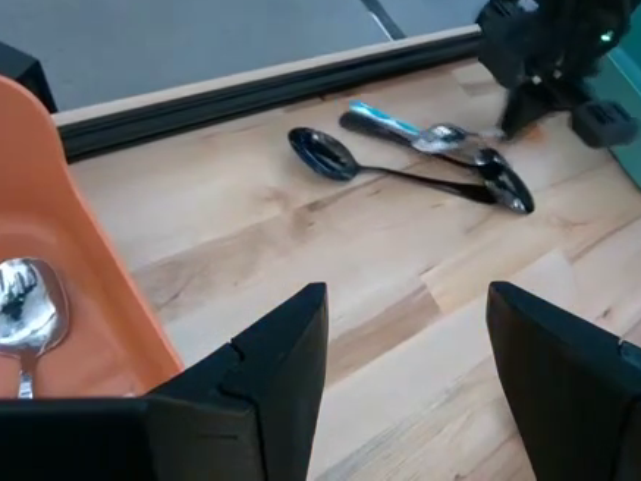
(1) Find the gripper-frame vertical offset from the pointing axis to the silver spoon near x=24, y=313. Roughly is fine.
Solution: Down by 93 mm
(2) how far sideways is the silver spoon near x=24, y=313 from the tool tip
Roughly is fine.
Solution: Left by 216 mm
(3) Compute the distance along the gripper's forward axis from the finger tips to the silver spoon near x=24, y=313. Roughly is fine.
Solution: 150 mm
